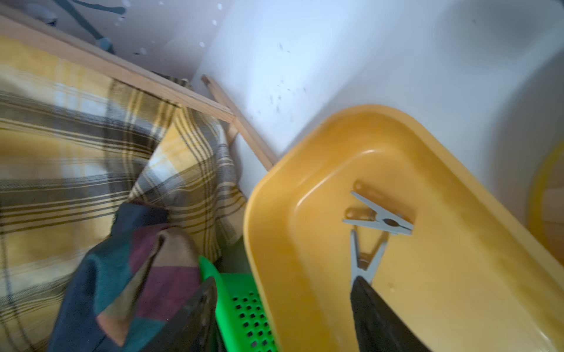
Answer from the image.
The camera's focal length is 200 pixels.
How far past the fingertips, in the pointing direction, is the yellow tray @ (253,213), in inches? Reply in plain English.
The yellow tray @ (253,213) lies ahead of the gripper tips, along the gripper axis, by 3.7 in.
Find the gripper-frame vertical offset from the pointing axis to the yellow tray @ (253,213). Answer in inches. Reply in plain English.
For the arm to point straight at the yellow tray @ (253,213), its up/down shift in the tool frame is 1.2 in down.
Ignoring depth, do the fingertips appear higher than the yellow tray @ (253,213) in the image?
No.
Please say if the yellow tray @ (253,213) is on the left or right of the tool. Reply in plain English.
Relative to my fingers, the yellow tray @ (253,213) is on my left.
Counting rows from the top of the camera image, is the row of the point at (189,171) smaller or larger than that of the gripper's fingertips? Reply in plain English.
The row number is smaller for the point at (189,171).
